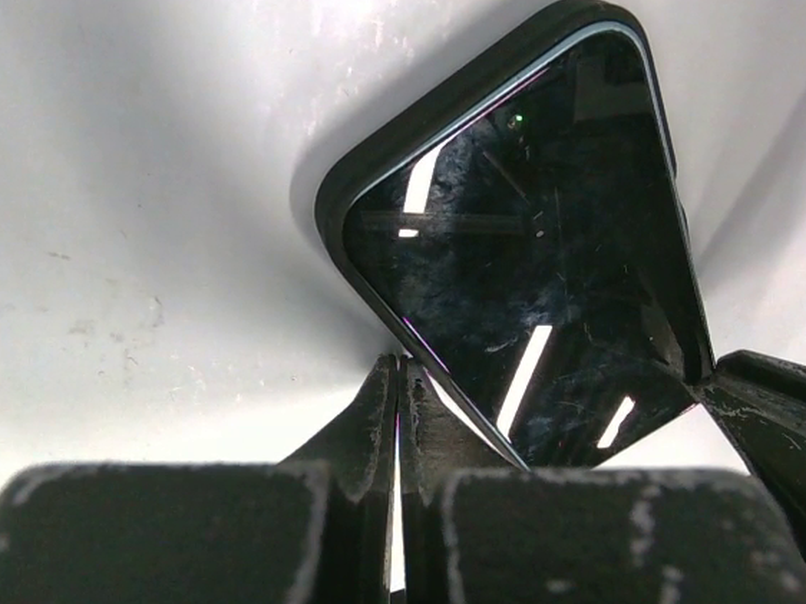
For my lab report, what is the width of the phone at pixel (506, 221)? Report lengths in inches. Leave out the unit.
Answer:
3.0
